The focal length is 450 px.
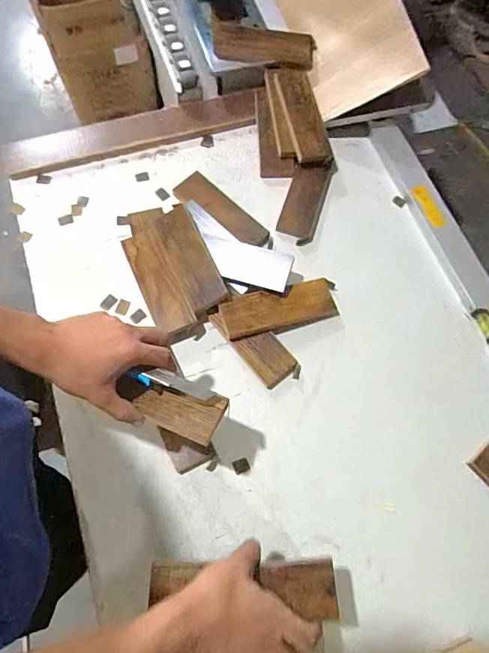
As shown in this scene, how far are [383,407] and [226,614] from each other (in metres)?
0.355

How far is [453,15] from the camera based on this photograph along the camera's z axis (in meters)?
2.192

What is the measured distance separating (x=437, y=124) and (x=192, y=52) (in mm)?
764

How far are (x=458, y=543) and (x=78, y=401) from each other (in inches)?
21.58

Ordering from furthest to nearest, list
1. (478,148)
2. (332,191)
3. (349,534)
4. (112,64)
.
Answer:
(478,148) > (112,64) > (332,191) > (349,534)

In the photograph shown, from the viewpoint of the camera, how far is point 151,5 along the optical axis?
0.872 metres

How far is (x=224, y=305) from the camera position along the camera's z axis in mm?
670

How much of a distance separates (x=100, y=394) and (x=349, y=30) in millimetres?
794

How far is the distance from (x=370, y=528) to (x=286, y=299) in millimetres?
342

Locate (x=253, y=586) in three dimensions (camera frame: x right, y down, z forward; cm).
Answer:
(0.9, 26.0, 44.6)

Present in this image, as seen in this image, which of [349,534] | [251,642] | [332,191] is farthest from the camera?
[332,191]

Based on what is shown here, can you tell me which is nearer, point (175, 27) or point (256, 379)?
point (256, 379)

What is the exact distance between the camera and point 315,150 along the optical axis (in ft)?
2.614

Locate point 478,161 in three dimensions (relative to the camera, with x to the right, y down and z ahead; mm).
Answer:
(982, -692, 1873)

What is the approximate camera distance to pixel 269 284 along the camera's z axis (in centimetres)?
67.8

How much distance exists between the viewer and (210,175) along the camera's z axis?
31.17 inches

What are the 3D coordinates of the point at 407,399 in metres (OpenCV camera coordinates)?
(0.239, 0.107, 0.654)

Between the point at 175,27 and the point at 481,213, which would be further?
the point at 481,213

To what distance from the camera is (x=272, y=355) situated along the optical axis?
67.0 centimetres

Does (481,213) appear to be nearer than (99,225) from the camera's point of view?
No

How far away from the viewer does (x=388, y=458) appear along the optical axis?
0.628 m

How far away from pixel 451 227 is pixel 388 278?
0.148 meters

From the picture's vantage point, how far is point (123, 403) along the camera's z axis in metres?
0.498
